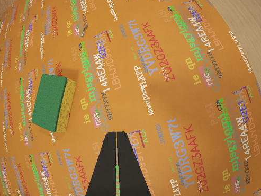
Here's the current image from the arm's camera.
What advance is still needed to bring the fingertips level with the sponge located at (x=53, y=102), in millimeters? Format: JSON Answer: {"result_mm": 107}
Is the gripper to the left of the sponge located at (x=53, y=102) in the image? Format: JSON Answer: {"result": false}
